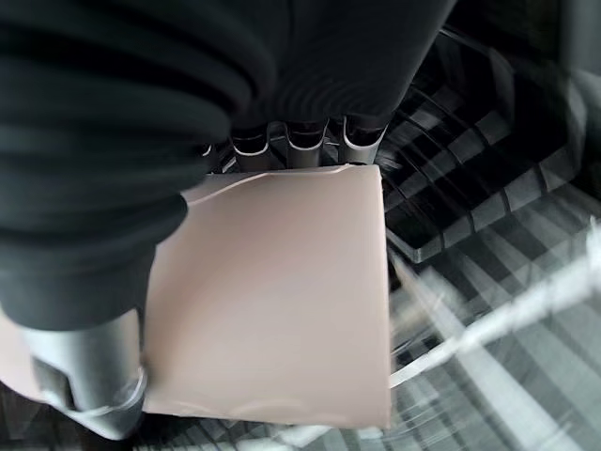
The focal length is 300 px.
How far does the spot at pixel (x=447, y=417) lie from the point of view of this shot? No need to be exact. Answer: 24 centimeters
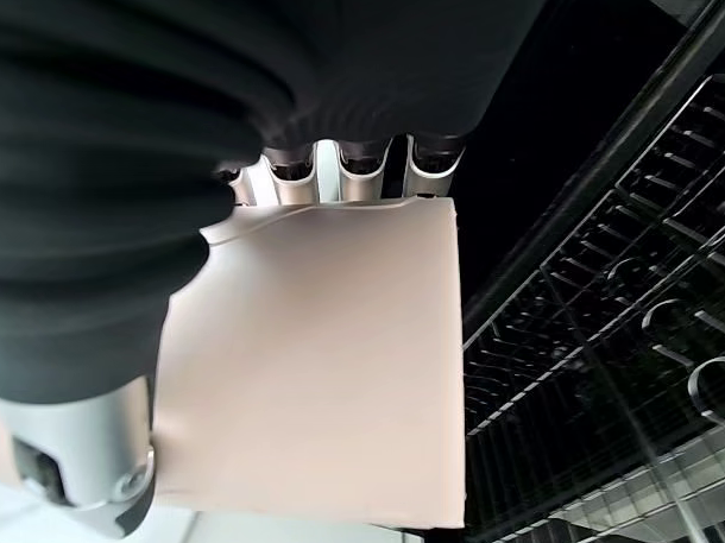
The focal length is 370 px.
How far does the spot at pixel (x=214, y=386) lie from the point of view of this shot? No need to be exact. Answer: 9 centimeters
